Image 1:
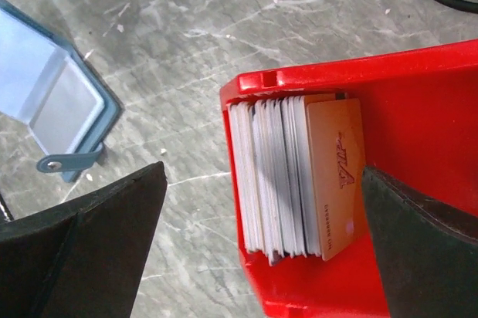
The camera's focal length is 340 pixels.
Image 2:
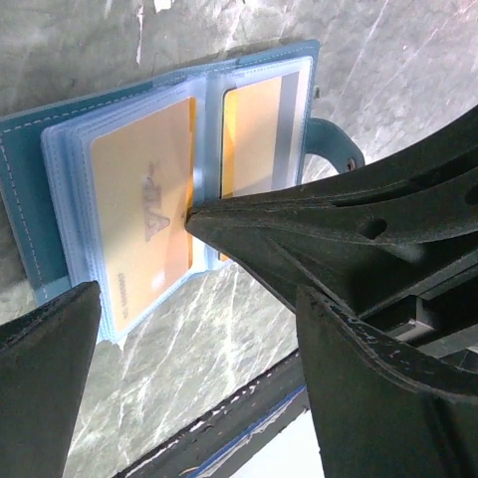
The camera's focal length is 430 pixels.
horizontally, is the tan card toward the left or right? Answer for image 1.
Right.
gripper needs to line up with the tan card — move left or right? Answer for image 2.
Left.
